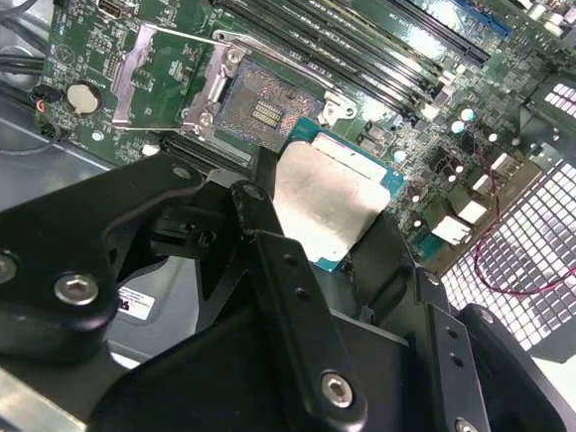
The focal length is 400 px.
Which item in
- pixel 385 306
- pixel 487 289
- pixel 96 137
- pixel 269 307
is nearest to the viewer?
pixel 269 307

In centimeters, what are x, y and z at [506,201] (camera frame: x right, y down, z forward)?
(14.5, -1.0, 25.7)

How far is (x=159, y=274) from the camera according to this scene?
24.1 centimetres

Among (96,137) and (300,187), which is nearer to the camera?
(300,187)

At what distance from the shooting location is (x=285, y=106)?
0.856 feet

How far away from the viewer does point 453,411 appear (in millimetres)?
71

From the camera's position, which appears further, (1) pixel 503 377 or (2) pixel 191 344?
(1) pixel 503 377

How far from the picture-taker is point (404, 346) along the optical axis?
0.094 metres

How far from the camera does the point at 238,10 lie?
23.3 cm

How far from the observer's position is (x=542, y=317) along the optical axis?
0.194 meters

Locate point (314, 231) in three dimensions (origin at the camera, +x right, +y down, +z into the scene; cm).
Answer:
(1.1, 0.6, 15.7)

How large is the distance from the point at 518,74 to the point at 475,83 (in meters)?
0.027

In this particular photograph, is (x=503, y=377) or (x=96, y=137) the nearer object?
(x=503, y=377)

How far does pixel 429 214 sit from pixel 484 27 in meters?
0.127

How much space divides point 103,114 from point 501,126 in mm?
273

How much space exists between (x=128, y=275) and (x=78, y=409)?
47 mm

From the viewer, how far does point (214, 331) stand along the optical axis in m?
0.073

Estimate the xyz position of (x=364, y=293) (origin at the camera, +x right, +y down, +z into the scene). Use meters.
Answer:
(0.028, 0.028, 0.141)

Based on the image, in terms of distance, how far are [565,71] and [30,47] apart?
34.1 centimetres

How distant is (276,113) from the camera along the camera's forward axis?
264mm

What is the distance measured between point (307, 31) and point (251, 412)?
0.742 ft

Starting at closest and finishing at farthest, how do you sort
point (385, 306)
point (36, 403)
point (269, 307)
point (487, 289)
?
point (36, 403) → point (269, 307) → point (385, 306) → point (487, 289)

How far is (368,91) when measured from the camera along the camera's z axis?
0.255 metres
